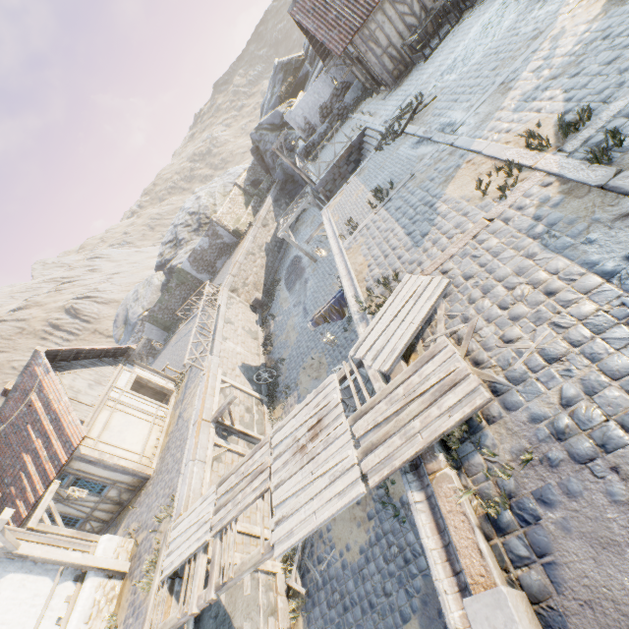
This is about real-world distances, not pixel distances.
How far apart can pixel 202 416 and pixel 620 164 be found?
1262 cm

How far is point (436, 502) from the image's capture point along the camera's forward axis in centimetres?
366

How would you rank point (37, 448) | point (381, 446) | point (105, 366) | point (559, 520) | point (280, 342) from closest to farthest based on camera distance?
1. point (559, 520)
2. point (381, 446)
3. point (37, 448)
4. point (105, 366)
5. point (280, 342)

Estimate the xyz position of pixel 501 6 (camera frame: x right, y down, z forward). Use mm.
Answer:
(6297, -10363, 10578)

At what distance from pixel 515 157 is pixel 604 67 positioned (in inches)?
74.2

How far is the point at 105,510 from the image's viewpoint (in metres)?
13.0

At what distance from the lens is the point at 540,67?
6922mm

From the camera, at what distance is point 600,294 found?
358 cm

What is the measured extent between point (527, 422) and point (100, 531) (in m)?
17.3

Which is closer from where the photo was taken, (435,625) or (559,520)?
(559,520)

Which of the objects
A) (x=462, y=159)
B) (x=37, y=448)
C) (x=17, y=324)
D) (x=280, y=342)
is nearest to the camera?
(x=462, y=159)

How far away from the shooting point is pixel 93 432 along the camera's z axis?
40.5 feet

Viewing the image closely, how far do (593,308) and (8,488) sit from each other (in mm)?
19346

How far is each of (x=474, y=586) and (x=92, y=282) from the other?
77567 mm

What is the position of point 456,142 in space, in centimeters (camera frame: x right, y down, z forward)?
(356, -433, 789)

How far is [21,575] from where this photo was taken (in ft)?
27.3

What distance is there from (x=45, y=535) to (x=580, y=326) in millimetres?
13851

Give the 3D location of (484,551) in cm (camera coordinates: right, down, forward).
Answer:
(163, 228, 302)

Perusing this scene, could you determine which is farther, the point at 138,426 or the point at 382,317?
the point at 138,426

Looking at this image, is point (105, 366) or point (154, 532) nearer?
point (154, 532)

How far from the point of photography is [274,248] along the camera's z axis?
28.1 metres

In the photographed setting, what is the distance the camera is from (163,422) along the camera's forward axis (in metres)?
15.0

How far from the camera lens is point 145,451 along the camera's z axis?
13.2m
